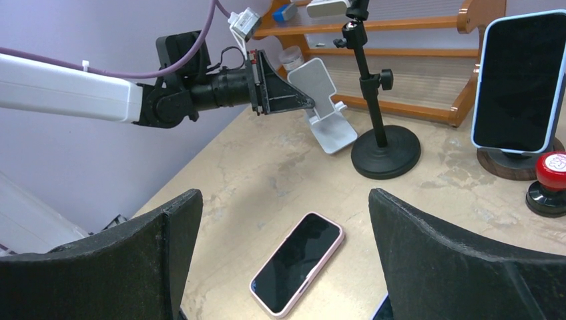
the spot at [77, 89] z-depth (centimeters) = 34
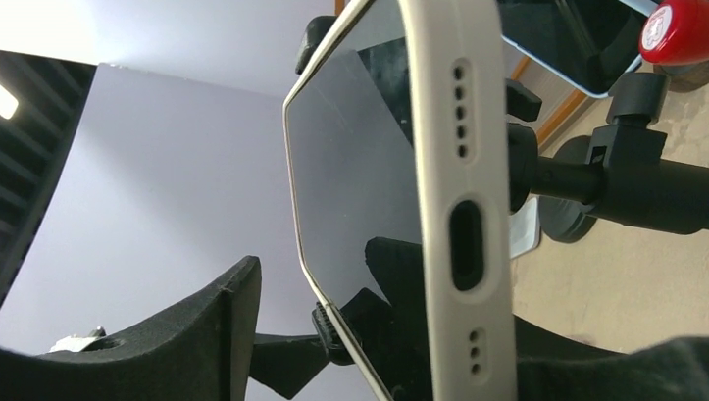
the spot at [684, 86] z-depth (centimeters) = 32
